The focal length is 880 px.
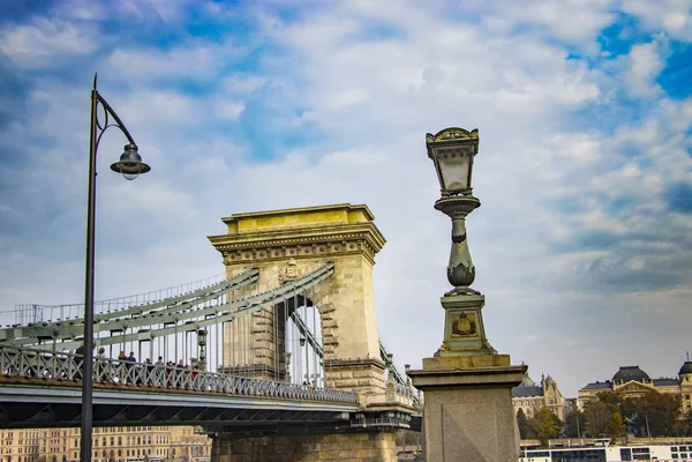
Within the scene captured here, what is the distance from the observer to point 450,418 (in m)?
8.50

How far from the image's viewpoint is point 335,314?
5056 cm

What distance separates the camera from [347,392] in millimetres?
46781

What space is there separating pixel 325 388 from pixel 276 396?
29.2 feet

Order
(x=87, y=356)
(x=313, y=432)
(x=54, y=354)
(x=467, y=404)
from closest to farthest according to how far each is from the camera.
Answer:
1. (x=467, y=404)
2. (x=87, y=356)
3. (x=54, y=354)
4. (x=313, y=432)

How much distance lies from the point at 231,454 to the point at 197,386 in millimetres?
20636

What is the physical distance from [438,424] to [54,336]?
18190mm

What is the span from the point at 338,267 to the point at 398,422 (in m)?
9.29

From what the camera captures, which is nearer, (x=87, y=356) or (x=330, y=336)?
(x=87, y=356)

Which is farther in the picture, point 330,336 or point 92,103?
point 330,336

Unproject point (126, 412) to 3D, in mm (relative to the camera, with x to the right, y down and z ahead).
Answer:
(-6595, 5452, 26469)

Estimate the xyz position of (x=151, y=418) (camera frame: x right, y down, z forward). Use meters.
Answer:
(-6.20, 5.98, 28.12)

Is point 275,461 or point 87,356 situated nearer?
point 87,356

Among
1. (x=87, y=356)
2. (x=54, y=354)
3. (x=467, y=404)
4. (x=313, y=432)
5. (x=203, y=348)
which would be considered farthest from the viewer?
(x=313, y=432)

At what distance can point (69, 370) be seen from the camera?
21359mm

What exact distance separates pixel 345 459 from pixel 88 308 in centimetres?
3755

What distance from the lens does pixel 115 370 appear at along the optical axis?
2438 centimetres

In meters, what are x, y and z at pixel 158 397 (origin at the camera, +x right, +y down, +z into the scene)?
(-5.52, 4.90, 25.95)

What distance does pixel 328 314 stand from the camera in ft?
166

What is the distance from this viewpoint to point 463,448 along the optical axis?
8.43 m

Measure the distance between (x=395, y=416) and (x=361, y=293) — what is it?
23.2ft

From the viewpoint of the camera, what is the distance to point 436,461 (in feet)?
27.6

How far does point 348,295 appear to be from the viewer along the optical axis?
5028cm
